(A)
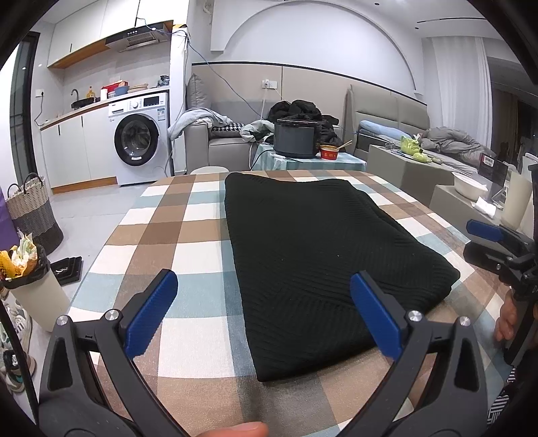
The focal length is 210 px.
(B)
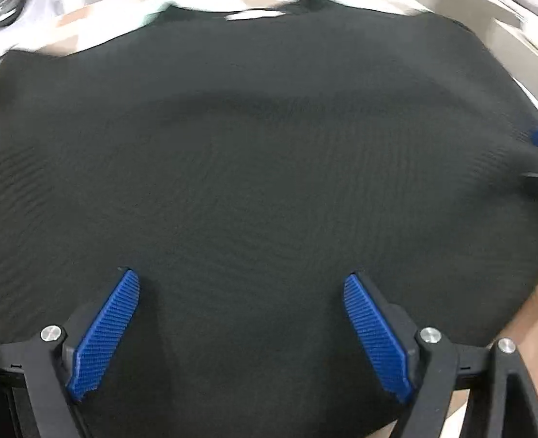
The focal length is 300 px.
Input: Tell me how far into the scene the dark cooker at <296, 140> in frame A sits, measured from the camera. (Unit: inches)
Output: 47.4 inches
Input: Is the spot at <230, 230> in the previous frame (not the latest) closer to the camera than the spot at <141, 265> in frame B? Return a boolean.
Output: false
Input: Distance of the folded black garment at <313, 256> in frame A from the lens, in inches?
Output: 11.3 inches
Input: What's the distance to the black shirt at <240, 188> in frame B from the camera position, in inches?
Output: 5.9 inches
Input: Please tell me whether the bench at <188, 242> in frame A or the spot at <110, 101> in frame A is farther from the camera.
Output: the spot at <110, 101> in frame A
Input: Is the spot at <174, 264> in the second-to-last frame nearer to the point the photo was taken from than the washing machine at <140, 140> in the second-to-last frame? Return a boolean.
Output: true
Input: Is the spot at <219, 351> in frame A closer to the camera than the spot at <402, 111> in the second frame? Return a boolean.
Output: true
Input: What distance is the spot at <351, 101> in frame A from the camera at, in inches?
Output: 110.2 inches
